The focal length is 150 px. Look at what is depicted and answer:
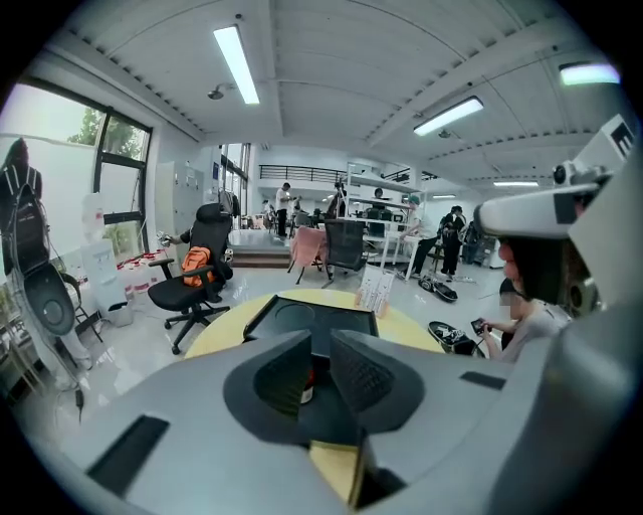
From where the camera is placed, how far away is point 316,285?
7.283 feet

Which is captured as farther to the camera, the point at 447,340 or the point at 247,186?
the point at 247,186

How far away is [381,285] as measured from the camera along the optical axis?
0.429 meters

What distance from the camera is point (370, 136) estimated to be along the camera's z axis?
107.38 inches

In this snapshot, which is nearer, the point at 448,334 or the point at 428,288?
the point at 448,334

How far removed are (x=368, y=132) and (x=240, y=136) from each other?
273.2cm

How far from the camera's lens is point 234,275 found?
2.273 m

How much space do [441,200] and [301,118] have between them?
5813mm

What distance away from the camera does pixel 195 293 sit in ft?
2.926

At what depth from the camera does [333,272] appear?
2.527m

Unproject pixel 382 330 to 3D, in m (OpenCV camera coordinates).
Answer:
(0.166, 0.202, 0.370)

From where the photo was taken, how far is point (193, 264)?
40.41 inches

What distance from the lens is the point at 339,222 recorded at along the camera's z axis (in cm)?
173.0

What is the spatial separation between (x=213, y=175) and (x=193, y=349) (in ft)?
14.947

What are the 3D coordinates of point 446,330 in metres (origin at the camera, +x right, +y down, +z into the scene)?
(1.118, 0.664, 1.036)

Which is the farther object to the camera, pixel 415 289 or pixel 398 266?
pixel 398 266

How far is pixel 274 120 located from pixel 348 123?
140.5 centimetres
